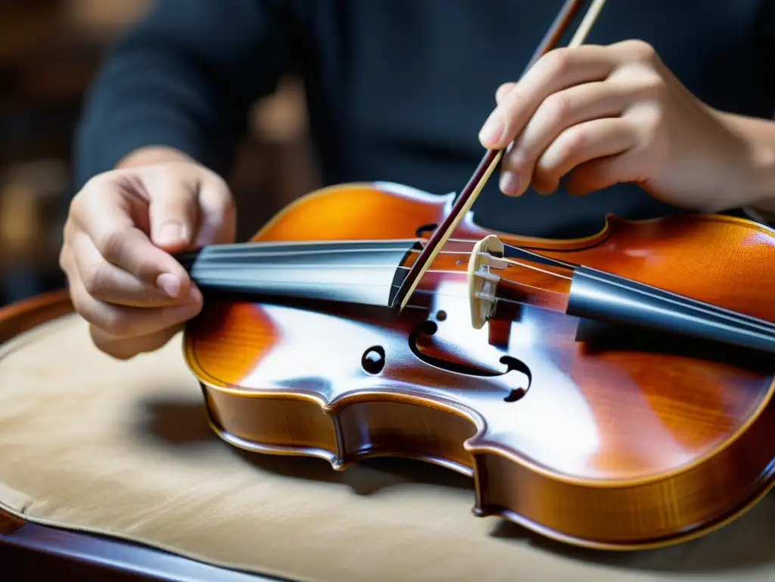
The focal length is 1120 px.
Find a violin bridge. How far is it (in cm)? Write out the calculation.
Position in the image: (484, 279)
Opposite edges: (477, 328), (490, 234)
Size in the image = sqrt((490 - 477)^2 + (328 - 234)^2) = 95 px
Physical size: about 4.3 cm
Distance from the camera = focal length * physical size / size in the image = 1120 * 4.3 / 95 = 50.7 cm
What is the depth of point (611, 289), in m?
0.482
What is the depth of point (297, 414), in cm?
52.7
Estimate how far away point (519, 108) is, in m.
0.523
